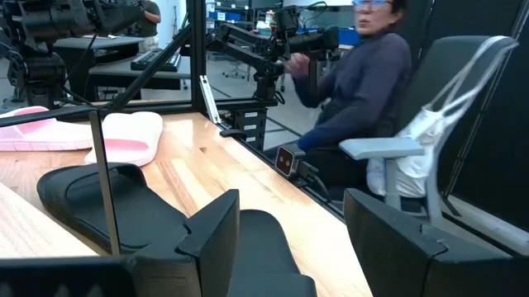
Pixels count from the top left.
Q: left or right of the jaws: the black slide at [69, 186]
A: Left
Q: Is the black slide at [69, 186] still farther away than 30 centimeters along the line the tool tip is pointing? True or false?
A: False
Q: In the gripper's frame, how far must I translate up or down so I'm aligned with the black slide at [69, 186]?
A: 9.2 centimeters down
